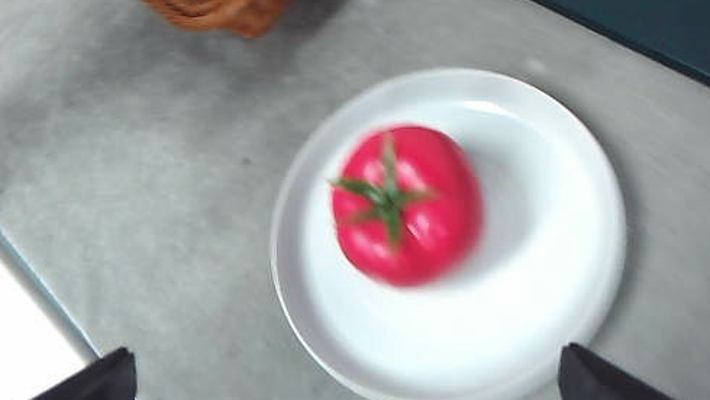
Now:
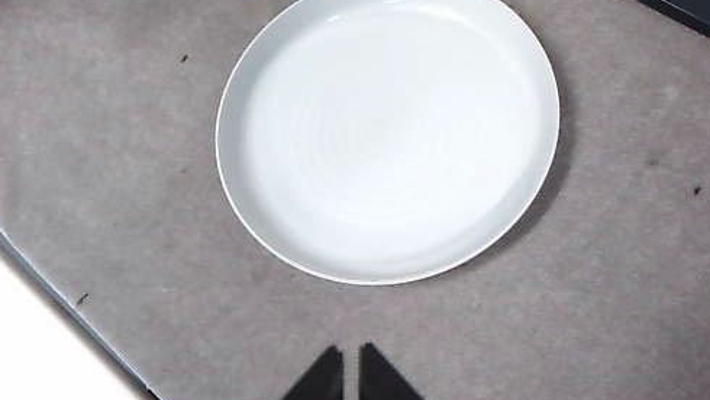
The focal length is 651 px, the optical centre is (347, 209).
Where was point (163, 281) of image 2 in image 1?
[227, 390]
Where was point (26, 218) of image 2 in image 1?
[106, 323]
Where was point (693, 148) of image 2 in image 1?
out of view
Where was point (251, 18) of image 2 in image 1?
[306, 119]
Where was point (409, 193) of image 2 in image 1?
[464, 303]
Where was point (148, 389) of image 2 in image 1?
out of view
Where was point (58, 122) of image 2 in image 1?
[133, 228]
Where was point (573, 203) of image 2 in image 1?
[641, 316]
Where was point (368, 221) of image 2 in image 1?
[423, 332]
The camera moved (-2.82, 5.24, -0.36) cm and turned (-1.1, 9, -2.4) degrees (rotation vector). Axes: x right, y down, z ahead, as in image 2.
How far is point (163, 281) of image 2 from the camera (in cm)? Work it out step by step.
Same point in image 1: (227, 390)
Lens distortion: small
Corrected for the turn = (227, 390) rotated by (1.1, -9, 2.4) degrees = (110, 377)
Parallax in y = 377 − 281 = 96 px
Pixels from centre = 377 − 209 = 168 px
Depth = (focal length × move down − pixels from centre × move ahead) ÷ parallax = (651 × 5.24 − 168 × (-0.36)) ÷ 96 = (3411.24 − (-60.48)) ÷ 96 = 3471.72 ÷ 96 = 36.2 cm
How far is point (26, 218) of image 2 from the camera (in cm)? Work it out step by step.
Same point in image 1: (106, 323)
Lens distortion: small
Corrected for the turn = (106, 323) rotated by (1.1, -9, 2.4) degrees = (-22, 305)
Parallax in y = 305 − 218 = 87 px
Pixels from centre = 305 − 209 = 96 px
Depth = (focal length × move down − pixels from centre × move ahead) ÷ parallax = (651 × 5.24 − 96 × (-0.36)) ÷ 87 = (3411.24 − (-34.56)) ÷ 87 = 3445.8 ÷ 87 = 39.6 cm
